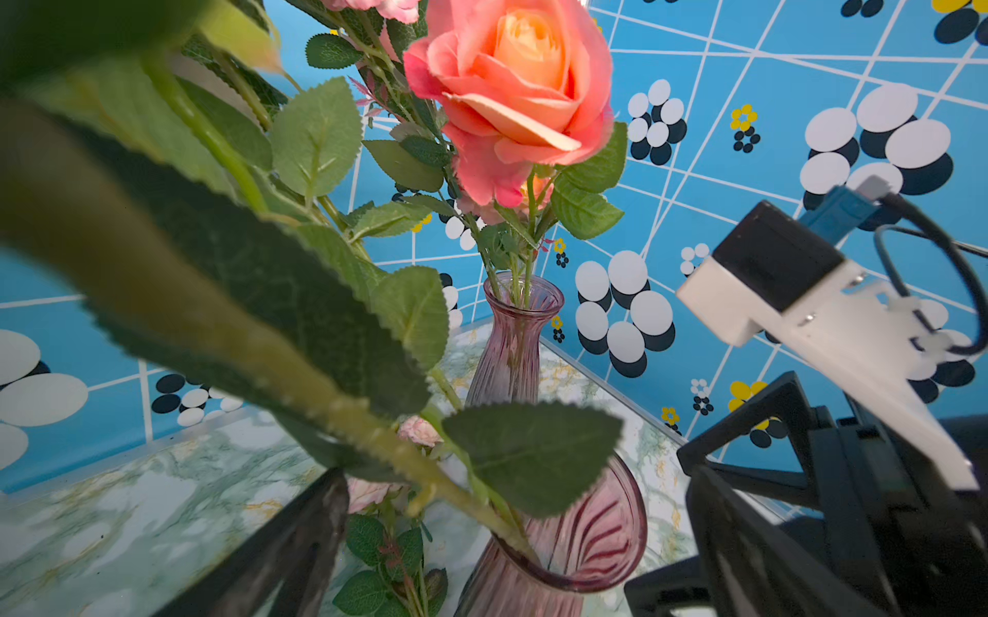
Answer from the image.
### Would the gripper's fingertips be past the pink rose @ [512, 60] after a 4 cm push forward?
no

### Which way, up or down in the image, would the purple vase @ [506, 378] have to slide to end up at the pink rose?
up

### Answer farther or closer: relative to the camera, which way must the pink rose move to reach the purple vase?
farther

